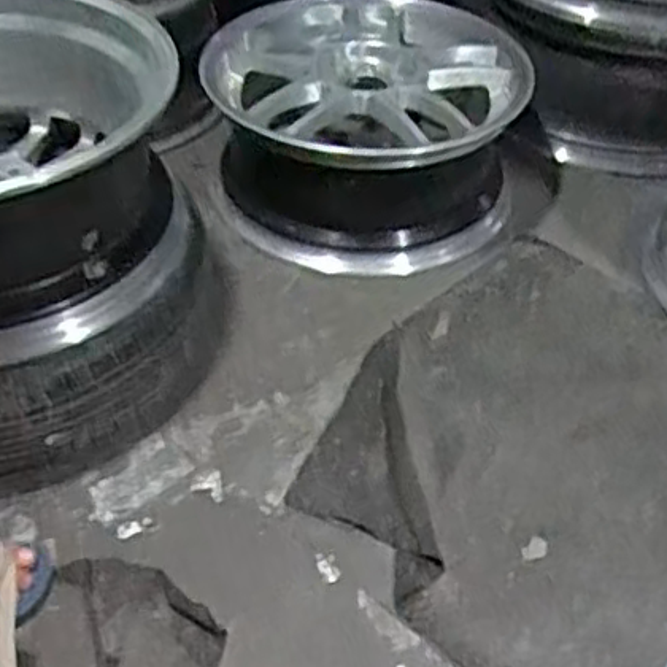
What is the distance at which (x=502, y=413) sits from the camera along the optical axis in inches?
42.18

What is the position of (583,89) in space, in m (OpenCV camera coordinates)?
(0.406, -0.396, 1.494)

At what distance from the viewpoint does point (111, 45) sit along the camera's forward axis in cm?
107.7

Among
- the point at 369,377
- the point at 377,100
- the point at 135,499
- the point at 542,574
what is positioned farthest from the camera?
the point at 377,100

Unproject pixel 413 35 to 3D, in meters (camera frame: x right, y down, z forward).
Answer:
(0.127, -0.471, 1.455)

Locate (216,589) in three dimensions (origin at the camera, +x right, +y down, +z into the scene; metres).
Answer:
(-0.114, 0.250, 0.909)

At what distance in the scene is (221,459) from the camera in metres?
1.024

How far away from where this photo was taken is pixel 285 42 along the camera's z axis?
140.3cm

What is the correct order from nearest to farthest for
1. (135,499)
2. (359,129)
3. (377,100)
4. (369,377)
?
(135,499) → (369,377) → (377,100) → (359,129)

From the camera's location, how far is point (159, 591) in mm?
886

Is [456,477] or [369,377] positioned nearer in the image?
[456,477]

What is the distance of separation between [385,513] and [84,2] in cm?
67.0

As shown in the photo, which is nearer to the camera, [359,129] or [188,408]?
[188,408]

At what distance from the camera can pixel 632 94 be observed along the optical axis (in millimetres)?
1500

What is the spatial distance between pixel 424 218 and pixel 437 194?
3.9 centimetres

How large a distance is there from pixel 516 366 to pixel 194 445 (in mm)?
401

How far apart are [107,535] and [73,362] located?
18.1cm

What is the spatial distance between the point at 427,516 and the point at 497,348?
0.944 feet

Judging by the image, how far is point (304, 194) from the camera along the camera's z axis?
1230mm

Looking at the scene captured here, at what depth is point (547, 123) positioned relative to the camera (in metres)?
1.546

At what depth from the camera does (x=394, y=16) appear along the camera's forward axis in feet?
4.640

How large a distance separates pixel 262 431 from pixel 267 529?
0.428 ft
